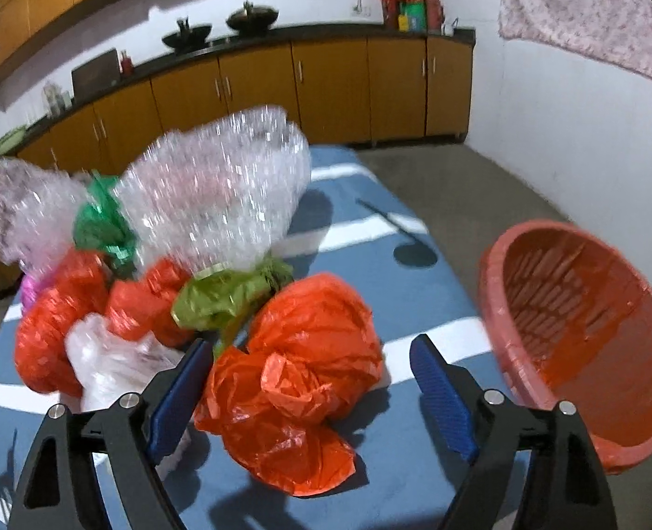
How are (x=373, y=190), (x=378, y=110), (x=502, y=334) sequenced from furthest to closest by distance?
1. (x=378, y=110)
2. (x=373, y=190)
3. (x=502, y=334)

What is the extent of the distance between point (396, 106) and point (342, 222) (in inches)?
62.45

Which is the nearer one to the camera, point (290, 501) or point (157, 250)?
point (290, 501)

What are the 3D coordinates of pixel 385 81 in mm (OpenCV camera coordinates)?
(353, -1052, 1383)

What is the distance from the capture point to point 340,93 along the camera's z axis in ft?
4.569

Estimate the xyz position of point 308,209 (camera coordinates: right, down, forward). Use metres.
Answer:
(-0.019, -0.058, 0.299)

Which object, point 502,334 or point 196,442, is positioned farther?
point 502,334

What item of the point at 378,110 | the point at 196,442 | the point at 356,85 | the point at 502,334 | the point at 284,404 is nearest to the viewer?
the point at 284,404

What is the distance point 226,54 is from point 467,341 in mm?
1566

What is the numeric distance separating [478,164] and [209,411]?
1860mm

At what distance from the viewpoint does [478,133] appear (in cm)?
160.0

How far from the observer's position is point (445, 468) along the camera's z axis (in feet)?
0.372

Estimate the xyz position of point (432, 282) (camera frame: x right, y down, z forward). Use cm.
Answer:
(8.1, 1.3, 20.9)

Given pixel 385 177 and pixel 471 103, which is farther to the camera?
pixel 471 103

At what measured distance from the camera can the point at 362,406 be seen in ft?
0.487

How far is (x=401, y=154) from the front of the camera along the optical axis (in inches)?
64.48

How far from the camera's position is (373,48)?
4.053 feet

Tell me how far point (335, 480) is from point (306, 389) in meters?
0.051

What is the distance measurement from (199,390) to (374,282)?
0.499 ft

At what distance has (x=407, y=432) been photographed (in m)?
0.133

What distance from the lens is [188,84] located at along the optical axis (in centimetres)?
114.6

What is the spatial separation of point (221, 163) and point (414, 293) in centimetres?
18.2

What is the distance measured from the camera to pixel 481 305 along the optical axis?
0.195m
